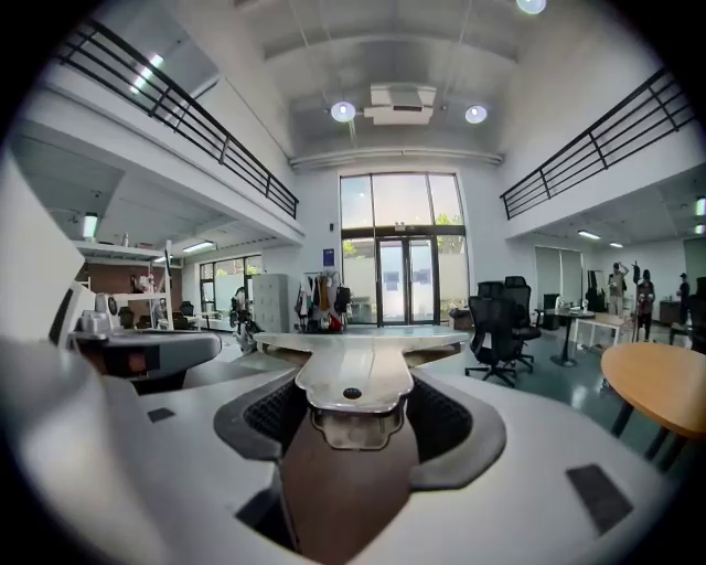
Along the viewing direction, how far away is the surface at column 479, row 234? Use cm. 383.5 cm
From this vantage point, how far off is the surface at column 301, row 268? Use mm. 4273 mm
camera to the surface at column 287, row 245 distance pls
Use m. 4.313 m
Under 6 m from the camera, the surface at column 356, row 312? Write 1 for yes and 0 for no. 1
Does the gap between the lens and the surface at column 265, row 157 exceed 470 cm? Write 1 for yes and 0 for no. 0
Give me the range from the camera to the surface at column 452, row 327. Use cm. 380.4 cm
